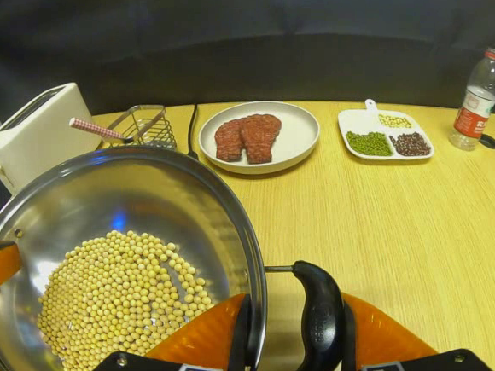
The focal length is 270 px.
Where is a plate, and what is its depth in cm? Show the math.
Position in the image: (300, 130)
Edges: (197, 137), (317, 137)
Apparent span = 317 − 197 = 120 px
Physical span ≈ 20.8 cm
Depth = focal length × physical span / apparent span = 270 × 20.8 / 120 = 46.8 cm
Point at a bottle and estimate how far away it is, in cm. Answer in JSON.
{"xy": [486, 78], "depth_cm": 34.2}
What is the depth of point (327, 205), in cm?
36.6
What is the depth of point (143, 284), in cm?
18.7
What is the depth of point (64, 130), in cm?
35.1
